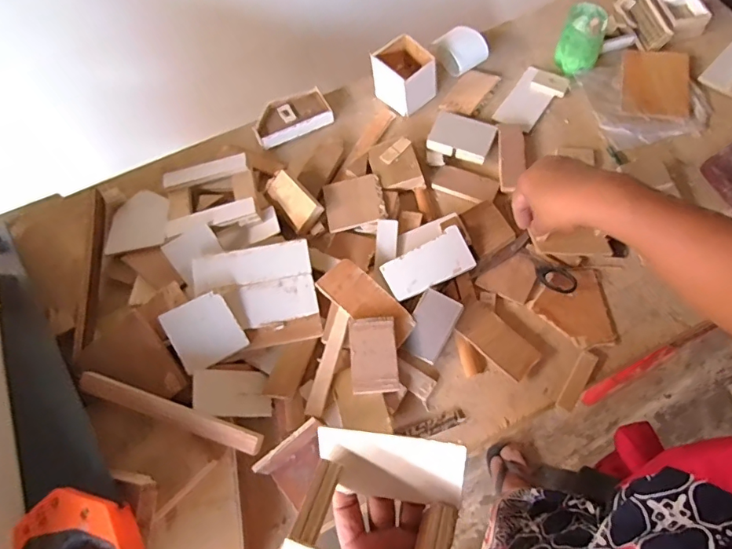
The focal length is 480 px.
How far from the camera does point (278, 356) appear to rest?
1.763 feet

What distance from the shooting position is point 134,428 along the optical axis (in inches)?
19.36

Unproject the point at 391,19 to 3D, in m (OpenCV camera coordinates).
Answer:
(0.066, -0.585, 1.157)

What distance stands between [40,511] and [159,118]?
0.807 metres

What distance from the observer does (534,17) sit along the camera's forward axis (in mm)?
788

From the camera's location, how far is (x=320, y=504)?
319 millimetres

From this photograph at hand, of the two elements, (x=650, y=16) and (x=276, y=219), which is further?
(x=650, y=16)

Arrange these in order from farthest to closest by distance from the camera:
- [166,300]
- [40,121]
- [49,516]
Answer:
[40,121], [166,300], [49,516]

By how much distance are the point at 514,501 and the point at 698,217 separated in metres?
0.283

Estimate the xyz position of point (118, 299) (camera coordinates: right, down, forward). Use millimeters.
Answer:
(-295, 33, 613)

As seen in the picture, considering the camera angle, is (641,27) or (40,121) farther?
(40,121)

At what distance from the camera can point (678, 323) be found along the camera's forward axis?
1.688 ft

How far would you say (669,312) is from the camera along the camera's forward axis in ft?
1.717

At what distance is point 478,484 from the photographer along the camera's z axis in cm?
124.8

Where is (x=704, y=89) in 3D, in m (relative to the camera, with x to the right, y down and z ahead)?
(0.509, -0.277, 0.689)

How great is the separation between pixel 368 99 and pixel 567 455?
3.518ft

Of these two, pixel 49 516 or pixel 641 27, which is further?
pixel 641 27

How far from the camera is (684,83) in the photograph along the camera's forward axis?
69.4 centimetres

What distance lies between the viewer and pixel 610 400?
128.4 cm

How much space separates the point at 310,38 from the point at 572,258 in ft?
2.845

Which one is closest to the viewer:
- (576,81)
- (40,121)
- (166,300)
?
(166,300)

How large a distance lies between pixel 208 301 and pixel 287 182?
185 mm

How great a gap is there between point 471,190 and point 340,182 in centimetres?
17.3
